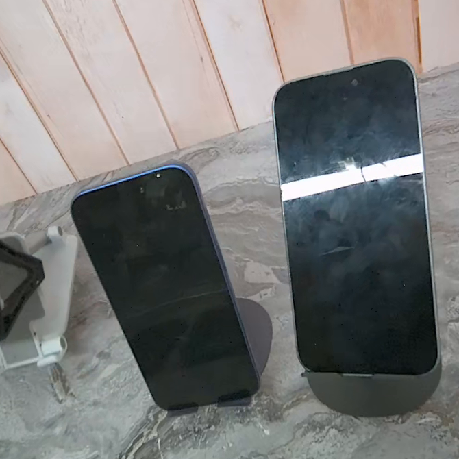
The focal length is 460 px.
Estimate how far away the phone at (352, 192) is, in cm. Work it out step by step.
True size ≈ 14.5 cm
Edges: (341, 70), (370, 374)
Size in pixels = sqrt((370 - 341)^2 + (374 - 70)^2) = 305 px
Distance = focal length * true size / size in pixels = 460 * 14.5 / 305 = 21.9 cm
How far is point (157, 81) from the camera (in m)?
0.516
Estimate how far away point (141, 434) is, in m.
0.321
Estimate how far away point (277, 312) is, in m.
0.346
